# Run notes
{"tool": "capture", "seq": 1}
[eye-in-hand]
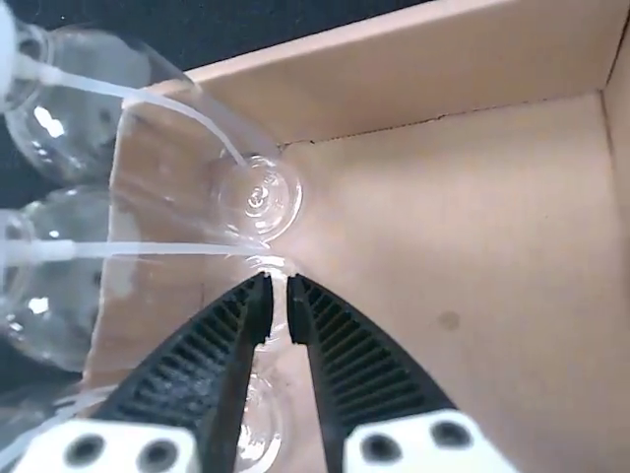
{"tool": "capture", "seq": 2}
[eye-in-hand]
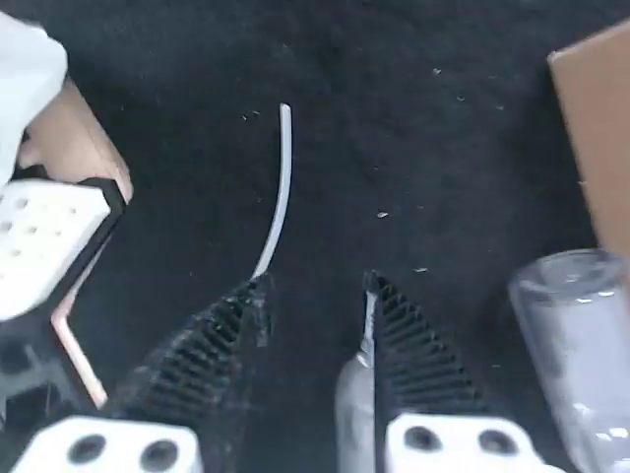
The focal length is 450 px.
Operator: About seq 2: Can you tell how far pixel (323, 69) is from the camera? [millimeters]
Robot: Its depth is about 166 mm.
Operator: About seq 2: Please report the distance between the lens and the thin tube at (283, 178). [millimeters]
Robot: That's 173 mm.
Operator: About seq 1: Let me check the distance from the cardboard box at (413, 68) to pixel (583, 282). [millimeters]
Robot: Close to 76 mm.
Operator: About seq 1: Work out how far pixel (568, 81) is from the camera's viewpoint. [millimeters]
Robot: Roughly 128 mm from the viewpoint.
